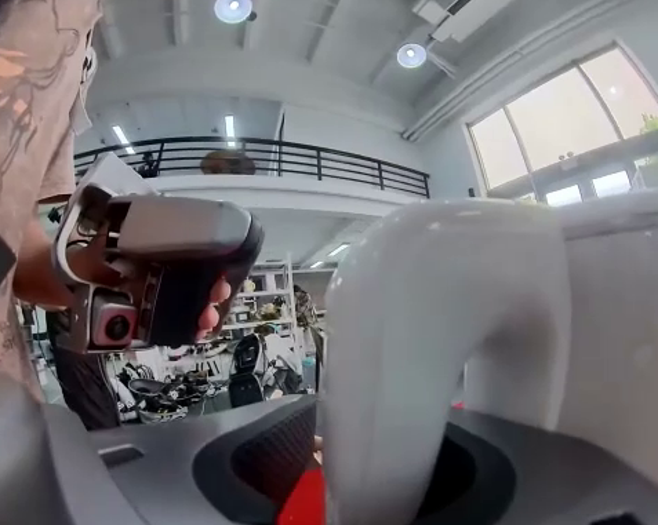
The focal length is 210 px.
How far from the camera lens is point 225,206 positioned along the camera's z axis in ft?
0.291

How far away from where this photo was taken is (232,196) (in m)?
2.553

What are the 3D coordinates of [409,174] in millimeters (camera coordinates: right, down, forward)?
(1429, -1673, 3574)

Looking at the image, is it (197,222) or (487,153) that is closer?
(197,222)

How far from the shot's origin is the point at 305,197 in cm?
285.8

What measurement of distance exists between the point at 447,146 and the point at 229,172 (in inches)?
141.32

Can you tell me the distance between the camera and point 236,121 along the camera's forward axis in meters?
3.676

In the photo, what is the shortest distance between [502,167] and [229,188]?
12.827ft

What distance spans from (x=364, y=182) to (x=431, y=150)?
1602mm

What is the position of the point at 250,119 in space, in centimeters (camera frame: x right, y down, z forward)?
(-157.0, -278.4, 365.7)

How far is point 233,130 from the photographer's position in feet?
12.621

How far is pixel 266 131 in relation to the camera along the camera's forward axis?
394.2 cm

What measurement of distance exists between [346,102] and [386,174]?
62.41 inches

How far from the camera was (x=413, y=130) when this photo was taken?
3506mm

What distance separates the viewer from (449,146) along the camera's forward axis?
3.145 metres

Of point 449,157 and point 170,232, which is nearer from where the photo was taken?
point 170,232

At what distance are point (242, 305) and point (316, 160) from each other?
237.1cm

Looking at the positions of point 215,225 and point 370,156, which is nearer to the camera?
point 215,225

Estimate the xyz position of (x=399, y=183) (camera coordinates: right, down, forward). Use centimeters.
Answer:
(121.2, -142.9, 349.8)

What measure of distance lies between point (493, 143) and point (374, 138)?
2.040 metres

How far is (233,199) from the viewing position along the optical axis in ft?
8.393
